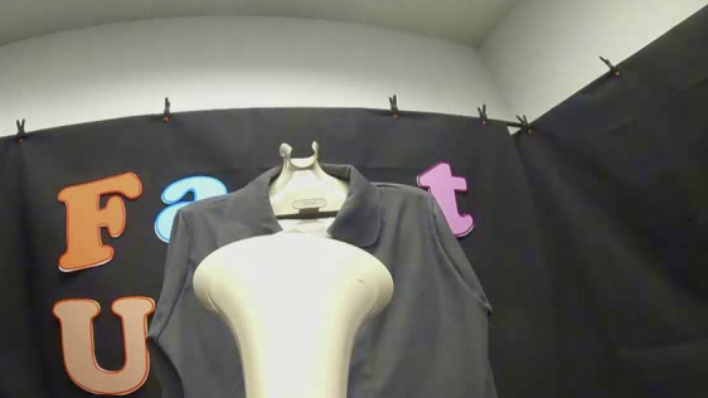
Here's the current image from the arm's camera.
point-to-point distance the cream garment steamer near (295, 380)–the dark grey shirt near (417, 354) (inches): 16.7
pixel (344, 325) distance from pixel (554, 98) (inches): 94.5
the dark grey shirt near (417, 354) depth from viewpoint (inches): 19.6
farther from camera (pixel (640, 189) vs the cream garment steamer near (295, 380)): pixel (640, 189)
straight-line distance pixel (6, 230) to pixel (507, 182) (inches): 70.1
